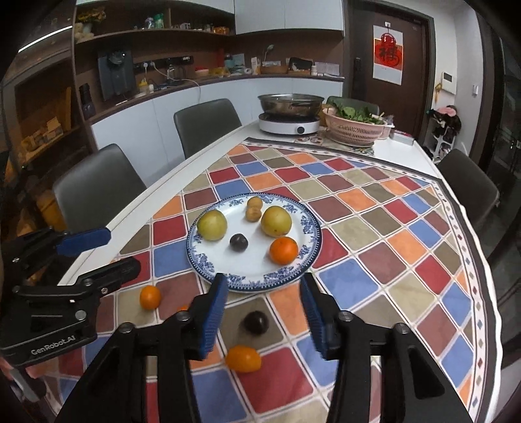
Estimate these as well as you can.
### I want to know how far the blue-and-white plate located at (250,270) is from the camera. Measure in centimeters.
Looks like 27.9 centimeters.

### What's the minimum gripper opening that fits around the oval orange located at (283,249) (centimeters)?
Somewhere near 3.8 centimeters.

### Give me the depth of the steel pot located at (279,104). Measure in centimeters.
That's 63.4 centimeters.

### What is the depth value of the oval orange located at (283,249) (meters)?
About 0.267 meters from the camera.

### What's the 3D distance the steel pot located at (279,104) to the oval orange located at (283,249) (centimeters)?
They're about 59.3 centimeters apart.

